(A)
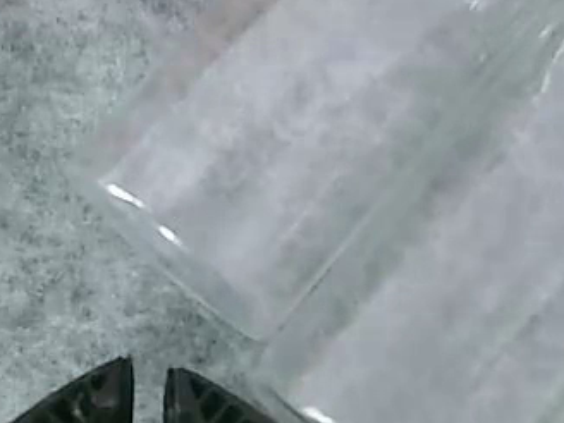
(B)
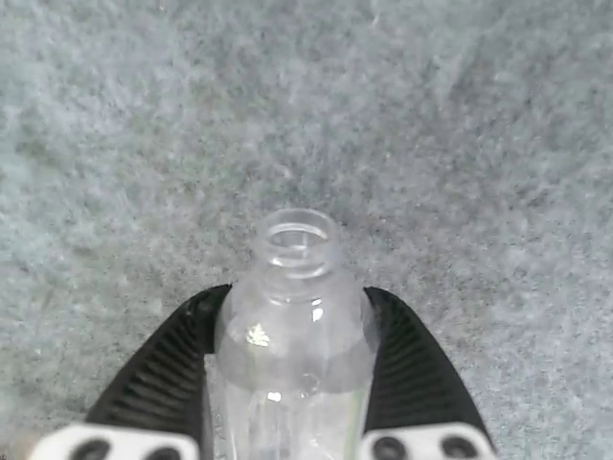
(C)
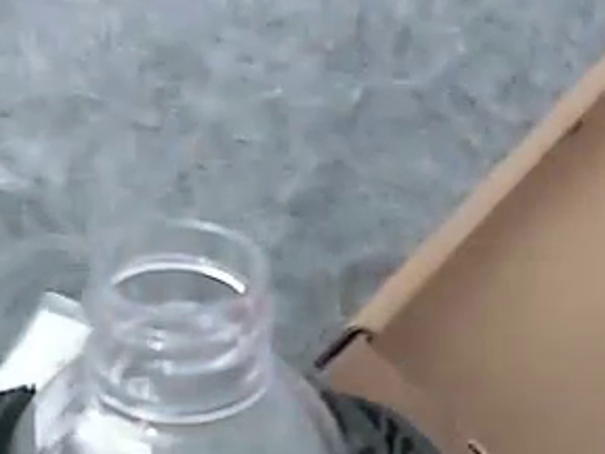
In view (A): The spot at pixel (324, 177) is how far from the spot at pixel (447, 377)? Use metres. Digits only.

0.042

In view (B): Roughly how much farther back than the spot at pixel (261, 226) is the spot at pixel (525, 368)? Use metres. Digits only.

0.027

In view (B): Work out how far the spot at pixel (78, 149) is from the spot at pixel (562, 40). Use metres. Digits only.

0.160

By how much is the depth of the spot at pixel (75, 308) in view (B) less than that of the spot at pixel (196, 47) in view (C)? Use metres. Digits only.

0.103

